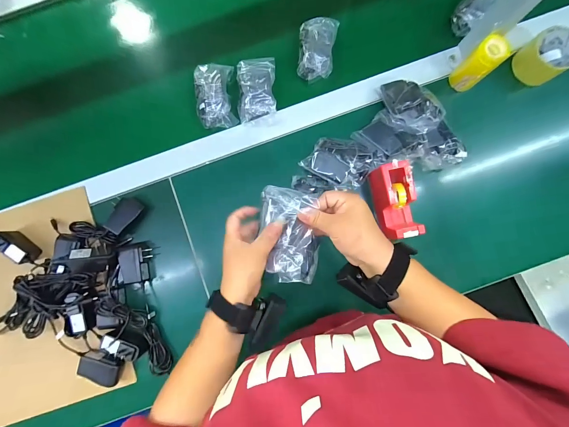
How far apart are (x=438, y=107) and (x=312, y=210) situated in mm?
323

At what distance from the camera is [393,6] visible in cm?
66.9

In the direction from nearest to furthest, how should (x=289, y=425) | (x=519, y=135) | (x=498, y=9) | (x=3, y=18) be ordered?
(x=289, y=425) < (x=498, y=9) < (x=3, y=18) < (x=519, y=135)

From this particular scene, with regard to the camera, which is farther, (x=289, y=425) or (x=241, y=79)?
(x=241, y=79)

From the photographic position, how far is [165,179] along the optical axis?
53.9 centimetres

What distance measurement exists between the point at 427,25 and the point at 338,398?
794mm

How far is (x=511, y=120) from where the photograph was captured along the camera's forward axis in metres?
1.060

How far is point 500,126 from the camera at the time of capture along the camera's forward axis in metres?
1.090

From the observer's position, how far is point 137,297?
0.547 metres

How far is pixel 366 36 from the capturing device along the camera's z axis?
73.3cm

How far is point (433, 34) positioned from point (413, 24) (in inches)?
2.20

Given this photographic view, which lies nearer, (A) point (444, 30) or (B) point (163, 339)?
(B) point (163, 339)

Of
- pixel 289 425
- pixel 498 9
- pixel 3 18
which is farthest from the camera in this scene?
pixel 3 18

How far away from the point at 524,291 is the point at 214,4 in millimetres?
997

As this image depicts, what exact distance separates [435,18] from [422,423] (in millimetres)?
784

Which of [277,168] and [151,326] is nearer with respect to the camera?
[151,326]

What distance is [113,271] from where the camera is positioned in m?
0.502

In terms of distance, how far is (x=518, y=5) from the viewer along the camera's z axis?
433 millimetres

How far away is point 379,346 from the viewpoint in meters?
0.237

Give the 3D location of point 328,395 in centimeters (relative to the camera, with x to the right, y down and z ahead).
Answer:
(3.4, 14.0, 21.1)

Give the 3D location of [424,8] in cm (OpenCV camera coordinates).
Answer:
(32.6, -47.7, 63.6)

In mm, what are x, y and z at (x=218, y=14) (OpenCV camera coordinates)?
(-169, -510, 702)

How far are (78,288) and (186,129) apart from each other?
450mm
